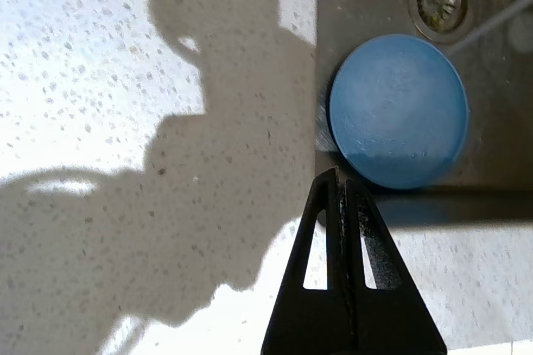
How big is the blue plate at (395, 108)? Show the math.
Physical size ~ 20.2 cm
Edges: (346, 59), (451, 164)
Apparent size = sqrt((451 - 346)**2 + (164 - 59)**2) = 148 px
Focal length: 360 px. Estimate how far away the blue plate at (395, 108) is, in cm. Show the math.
Depth = focal length * physical size / apparent size = 360 * 20.2 / 148 = 49.1 cm
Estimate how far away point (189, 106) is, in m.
0.212
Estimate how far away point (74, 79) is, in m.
0.195
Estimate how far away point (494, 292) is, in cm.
27.9
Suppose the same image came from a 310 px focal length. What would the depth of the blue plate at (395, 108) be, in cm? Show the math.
Depth = focal length * physical size / apparent size = 310 * 20.2 / 148 = 42.3 cm
